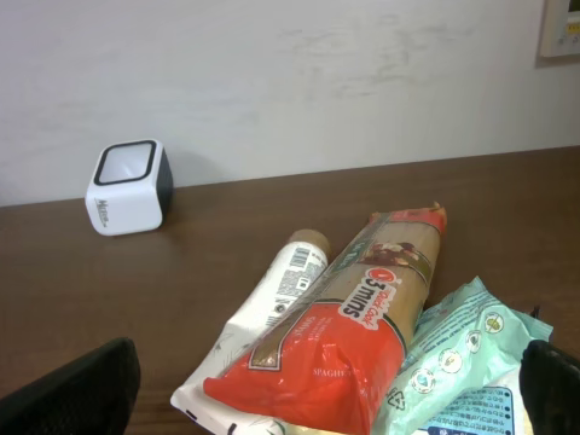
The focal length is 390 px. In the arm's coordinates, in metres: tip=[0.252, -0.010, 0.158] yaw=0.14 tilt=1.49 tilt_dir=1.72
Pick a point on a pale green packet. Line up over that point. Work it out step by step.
Pale green packet: pixel (474, 334)
Spot straight below the gripper: below the image
Gap right in the image ≈ 0.079 m
Gap up in the image ≈ 0.110 m
Image right, in the arm's axes = (cos(yaw), sin(yaw)) = (cos(0.14), sin(0.14)) = (0.990, 0.140)
Image up, in the arm's axes = (-sin(yaw), cos(yaw)) = (-0.140, 0.990)
Move = gap right · image right + gap up · image up = 0.079 · (0.990, 0.140) + 0.110 · (-0.140, 0.990) = (0.063, 0.120) m
Goal = tip + move = (0.252, -0.010) + (0.063, 0.120) = (0.315, 0.110) m
Distance to move = √(0.063² + 0.120²) = 0.136 m
Already lined up (within 0.02 m)? 0.136 ≥ 0.02, so no
